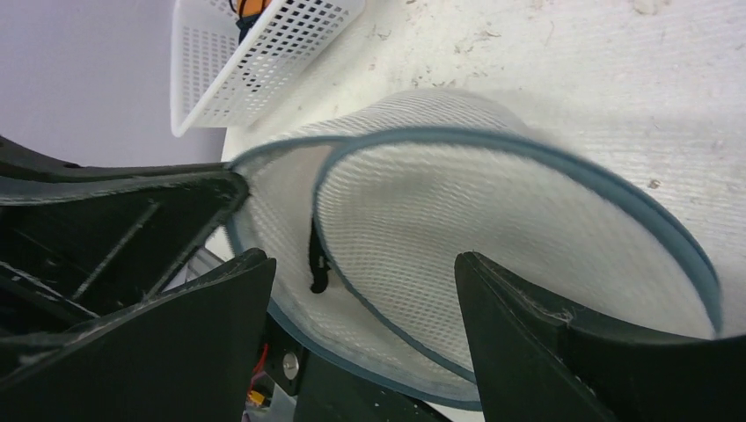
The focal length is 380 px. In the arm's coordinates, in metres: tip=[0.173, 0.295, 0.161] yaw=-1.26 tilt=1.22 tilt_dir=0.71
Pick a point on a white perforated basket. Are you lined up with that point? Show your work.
White perforated basket: at (231, 76)
Spot straight below the gripper: (534, 264)
Error right in the image ≈ -0.290 m
Error up in the image ≈ 0.217 m
Image right, in the arm's axes = (cos(yaw), sin(yaw)) = (cos(-1.26), sin(-1.26)) = (0.306, -0.952)
Image up, in the arm's axes = (-sin(yaw), cos(yaw)) = (0.952, 0.306)
Move = error right × image right + error up × image up = -0.290 × (0.306, -0.952) + 0.217 × (0.952, 0.306) = (0.118, 0.342) m
Goal = tip + move = (0.173, 0.295) + (0.118, 0.342) = (0.291, 0.637) m
Distance to move = √(0.118² + 0.342²) = 0.362 m
Lined up (within 0.02 m)? 0.362 ≥ 0.02, so no
